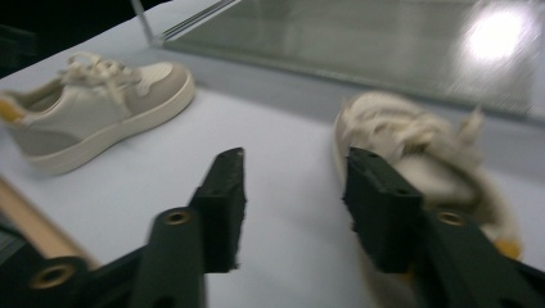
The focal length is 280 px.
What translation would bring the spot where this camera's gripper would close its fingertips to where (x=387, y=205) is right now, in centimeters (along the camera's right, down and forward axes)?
(2.1, 0.5, -4.0)

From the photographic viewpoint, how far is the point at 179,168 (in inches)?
9.15

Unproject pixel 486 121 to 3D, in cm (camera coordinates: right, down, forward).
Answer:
(17.0, -2.6, 21.8)

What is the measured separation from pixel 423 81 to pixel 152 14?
484 millimetres

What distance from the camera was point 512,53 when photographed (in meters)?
0.274

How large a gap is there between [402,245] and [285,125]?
0.609ft

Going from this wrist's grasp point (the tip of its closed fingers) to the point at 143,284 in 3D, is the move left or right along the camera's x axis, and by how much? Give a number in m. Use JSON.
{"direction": "left", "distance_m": 0.033}

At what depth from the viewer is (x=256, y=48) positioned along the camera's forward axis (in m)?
0.361

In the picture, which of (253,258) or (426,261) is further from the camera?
(253,258)

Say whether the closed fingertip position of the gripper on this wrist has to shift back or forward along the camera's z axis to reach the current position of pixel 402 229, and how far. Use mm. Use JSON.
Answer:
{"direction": "back", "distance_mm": 39}

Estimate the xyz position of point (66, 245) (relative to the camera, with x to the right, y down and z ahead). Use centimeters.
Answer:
(-14.5, 6.5, 19.6)

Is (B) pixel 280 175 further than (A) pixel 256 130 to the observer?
No

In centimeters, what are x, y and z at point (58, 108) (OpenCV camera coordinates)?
(-16.6, -3.6, 21.6)

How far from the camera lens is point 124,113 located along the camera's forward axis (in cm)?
24.8

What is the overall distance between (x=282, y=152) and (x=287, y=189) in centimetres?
3.8

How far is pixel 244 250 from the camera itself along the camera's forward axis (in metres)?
0.175

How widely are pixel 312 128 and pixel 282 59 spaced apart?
128 millimetres

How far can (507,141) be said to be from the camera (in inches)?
7.95

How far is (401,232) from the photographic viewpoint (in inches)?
2.88

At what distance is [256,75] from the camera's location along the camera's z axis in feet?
1.042

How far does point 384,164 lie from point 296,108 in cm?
18.4

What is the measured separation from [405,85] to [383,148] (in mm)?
165

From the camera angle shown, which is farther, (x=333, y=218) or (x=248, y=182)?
(x=248, y=182)

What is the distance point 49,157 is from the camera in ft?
0.754

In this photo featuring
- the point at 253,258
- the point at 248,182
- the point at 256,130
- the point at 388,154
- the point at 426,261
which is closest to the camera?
the point at 426,261

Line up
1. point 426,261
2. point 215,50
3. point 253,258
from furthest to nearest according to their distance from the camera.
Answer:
point 215,50 → point 253,258 → point 426,261

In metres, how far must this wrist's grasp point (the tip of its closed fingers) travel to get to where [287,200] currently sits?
0.087
